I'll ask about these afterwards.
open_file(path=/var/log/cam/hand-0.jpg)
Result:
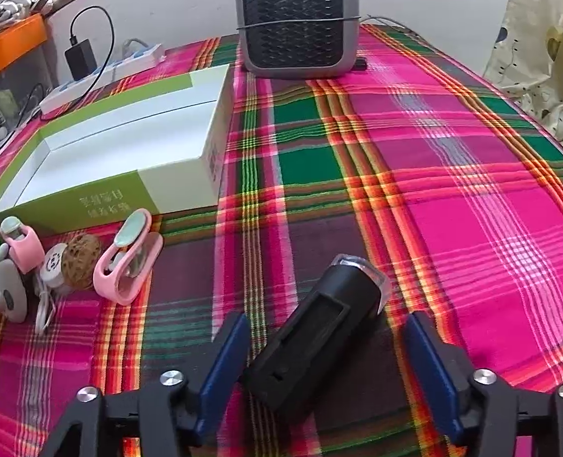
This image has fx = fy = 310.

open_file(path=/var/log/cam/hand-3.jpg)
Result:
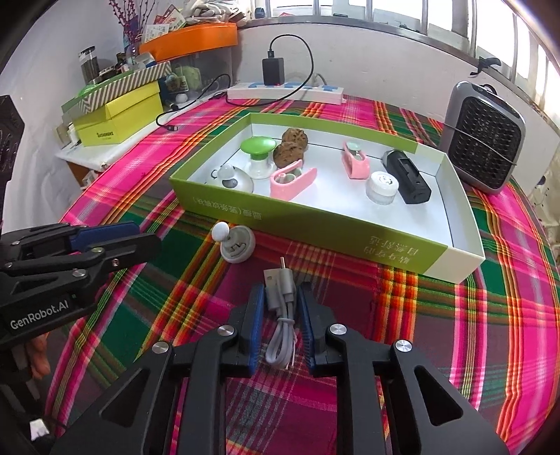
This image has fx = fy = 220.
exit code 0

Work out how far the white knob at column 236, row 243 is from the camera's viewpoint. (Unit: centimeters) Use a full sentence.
Seen from the camera, the white knob at column 236, row 243 lies at a depth of 13.5 centimetres.
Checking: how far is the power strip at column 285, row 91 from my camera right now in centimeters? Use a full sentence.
The camera is separated from the power strip at column 285, row 91 by 36.7 centimetres.
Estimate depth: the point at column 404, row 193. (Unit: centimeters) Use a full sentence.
The camera depth at the point at column 404, row 193 is 17.2 centimetres.
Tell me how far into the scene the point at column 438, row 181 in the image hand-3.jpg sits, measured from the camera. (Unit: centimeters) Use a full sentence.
The camera is separated from the point at column 438, row 181 in the image hand-3.jpg by 18.7 centimetres.
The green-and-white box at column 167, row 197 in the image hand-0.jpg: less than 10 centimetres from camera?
nope
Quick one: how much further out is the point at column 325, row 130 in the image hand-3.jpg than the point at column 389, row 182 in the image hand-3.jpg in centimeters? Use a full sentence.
The point at column 325, row 130 in the image hand-3.jpg sits deeper in the scene than the point at column 389, row 182 in the image hand-3.jpg, by 5.4 centimetres.
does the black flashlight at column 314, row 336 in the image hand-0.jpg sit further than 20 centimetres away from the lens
nope
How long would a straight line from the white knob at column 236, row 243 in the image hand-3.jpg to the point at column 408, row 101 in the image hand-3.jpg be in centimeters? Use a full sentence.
The segment joining the white knob at column 236, row 243 in the image hand-3.jpg and the point at column 408, row 101 in the image hand-3.jpg has a length of 55.8 centimetres.
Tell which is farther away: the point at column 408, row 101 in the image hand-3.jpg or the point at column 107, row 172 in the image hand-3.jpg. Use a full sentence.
Of the point at column 408, row 101 in the image hand-3.jpg and the point at column 107, row 172 in the image hand-3.jpg, the camera is farther from the point at column 408, row 101 in the image hand-3.jpg.
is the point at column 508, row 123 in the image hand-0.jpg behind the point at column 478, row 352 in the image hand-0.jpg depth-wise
yep
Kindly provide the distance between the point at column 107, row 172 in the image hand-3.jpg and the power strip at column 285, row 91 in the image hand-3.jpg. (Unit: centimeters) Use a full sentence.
The point at column 107, row 172 in the image hand-3.jpg and the power strip at column 285, row 91 in the image hand-3.jpg sit about 36.2 centimetres from each other.
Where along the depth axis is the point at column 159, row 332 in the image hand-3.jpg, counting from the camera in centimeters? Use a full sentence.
Relative to the camera, the point at column 159, row 332 in the image hand-3.jpg sits at a depth of 11.2 centimetres.
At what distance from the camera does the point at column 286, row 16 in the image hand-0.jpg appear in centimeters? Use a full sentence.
The point at column 286, row 16 in the image hand-0.jpg sits 23.2 centimetres from the camera.
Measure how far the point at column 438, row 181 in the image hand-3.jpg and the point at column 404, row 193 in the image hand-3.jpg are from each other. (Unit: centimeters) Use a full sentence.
In the real scene, the point at column 438, row 181 in the image hand-3.jpg and the point at column 404, row 193 in the image hand-3.jpg are separated by 6.9 centimetres, point to point.
